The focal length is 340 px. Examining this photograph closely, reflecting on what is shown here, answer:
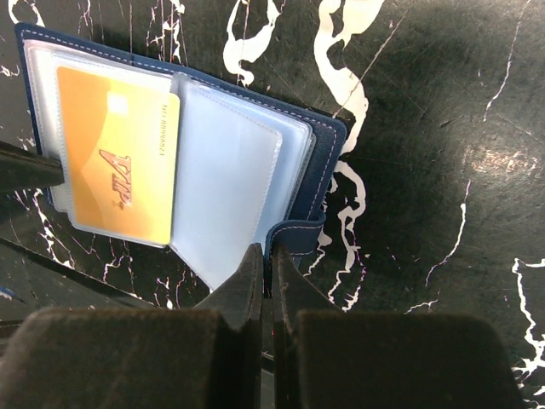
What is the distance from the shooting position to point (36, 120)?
0.164 meters

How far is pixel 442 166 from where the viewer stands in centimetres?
12.9

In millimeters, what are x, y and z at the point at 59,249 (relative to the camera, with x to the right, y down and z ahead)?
(-170, 33, 264)

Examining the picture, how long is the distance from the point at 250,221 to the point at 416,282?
0.271 ft

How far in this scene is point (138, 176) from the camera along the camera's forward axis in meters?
0.165

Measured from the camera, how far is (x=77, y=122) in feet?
0.503

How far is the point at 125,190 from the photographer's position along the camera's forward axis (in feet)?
0.560

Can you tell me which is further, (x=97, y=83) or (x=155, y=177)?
(x=155, y=177)

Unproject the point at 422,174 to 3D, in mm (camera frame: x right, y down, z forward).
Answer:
(60, -13, 133)

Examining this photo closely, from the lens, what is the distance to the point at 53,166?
0.168 m

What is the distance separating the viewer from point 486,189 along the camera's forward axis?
0.415 ft

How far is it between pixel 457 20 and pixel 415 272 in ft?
0.334

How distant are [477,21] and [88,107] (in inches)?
6.10

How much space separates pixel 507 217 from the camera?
12.8cm

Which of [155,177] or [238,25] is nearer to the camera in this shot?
[238,25]

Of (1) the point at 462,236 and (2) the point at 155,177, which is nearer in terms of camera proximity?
(1) the point at 462,236

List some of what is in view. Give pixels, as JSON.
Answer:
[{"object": "clear sleeve", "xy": [223, 182]}]

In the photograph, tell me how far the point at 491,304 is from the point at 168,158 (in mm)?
161
